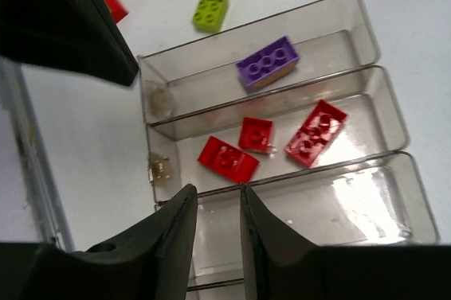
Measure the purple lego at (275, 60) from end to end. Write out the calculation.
Real span ≈ 6.5 cm
Endpoints: (241, 80), (294, 50)
Span in the image = √((294 - 241)² + (80 - 50)²) = 61 px
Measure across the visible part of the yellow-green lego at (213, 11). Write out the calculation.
Real span ≈ 3.3 cm
Endpoints: (198, 6), (224, 15)
Span in the image = √((224 - 198)² + (15 - 6)²) = 28 px
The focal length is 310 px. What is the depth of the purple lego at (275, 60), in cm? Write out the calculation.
Distance from the camera = focal length · real span / span in the image = 310 · 6.5 / 61 = 33.0 cm
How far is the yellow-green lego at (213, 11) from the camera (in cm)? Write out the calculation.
Distance from the camera = focal length · real span / span in the image = 310 · 3.3 / 28 = 36.5 cm
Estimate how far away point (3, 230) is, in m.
0.405
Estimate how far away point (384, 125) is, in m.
0.310
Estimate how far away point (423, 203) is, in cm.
24.4
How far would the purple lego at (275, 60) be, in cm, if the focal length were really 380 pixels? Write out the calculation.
Distance from the camera = focal length · real span / span in the image = 380 · 6.5 / 61 = 40.5 cm
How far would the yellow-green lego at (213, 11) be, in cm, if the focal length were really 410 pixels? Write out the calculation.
Distance from the camera = focal length · real span / span in the image = 410 · 3.3 / 28 = 48.3 cm
